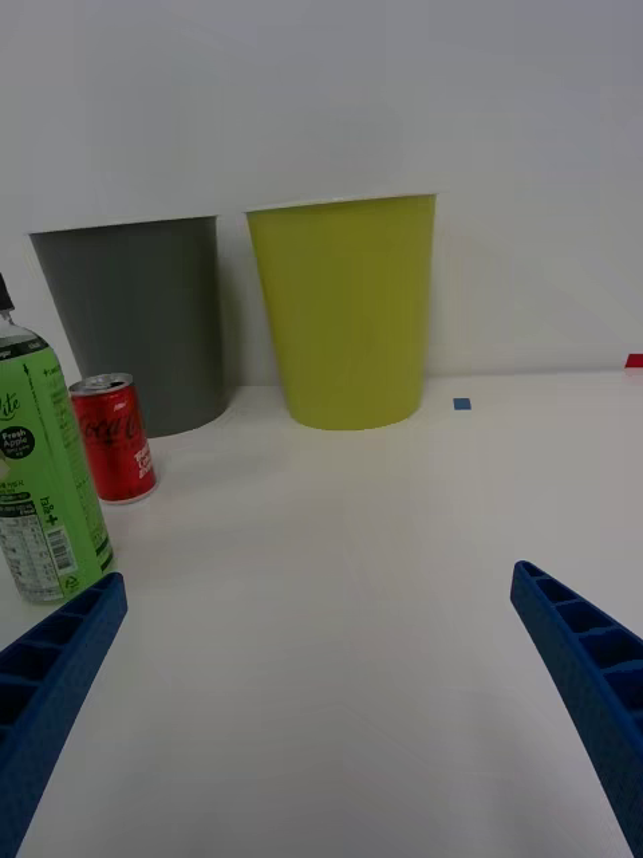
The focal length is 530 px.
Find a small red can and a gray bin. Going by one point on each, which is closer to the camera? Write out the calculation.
Small red can: pixel (110, 421), depth ≈ 42.6 cm
Gray bin: pixel (157, 304), depth ≈ 53.8 cm
Comparison: 42.6 < 53.8
Closer: small red can
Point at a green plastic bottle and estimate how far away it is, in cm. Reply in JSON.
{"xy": [52, 528], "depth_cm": 32.1}
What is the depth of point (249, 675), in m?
0.278
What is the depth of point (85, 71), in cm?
58.9
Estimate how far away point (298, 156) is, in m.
0.612
